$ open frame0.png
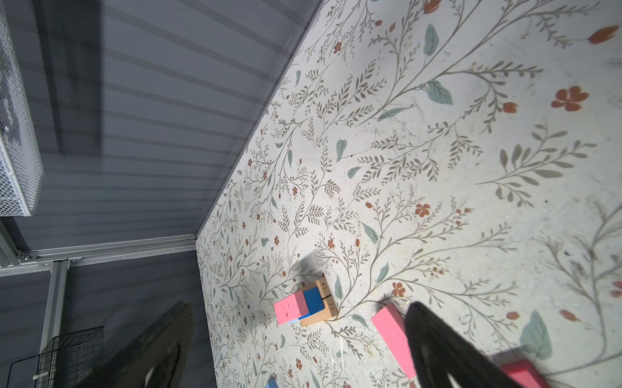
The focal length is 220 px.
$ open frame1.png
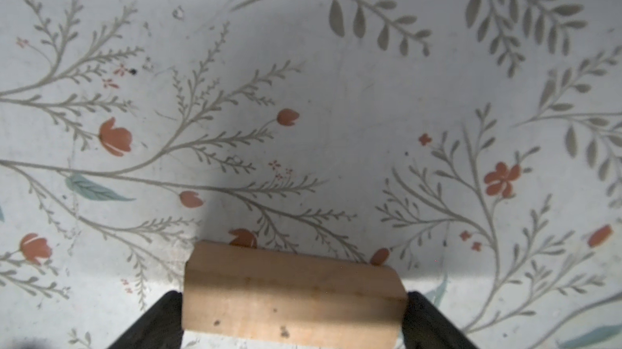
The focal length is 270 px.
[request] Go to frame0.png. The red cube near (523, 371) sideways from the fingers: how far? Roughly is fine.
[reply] right by 7 inches
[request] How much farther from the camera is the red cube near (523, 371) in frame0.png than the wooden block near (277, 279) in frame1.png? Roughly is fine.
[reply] 3 inches
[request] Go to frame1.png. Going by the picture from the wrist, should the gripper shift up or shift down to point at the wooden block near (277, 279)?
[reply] up
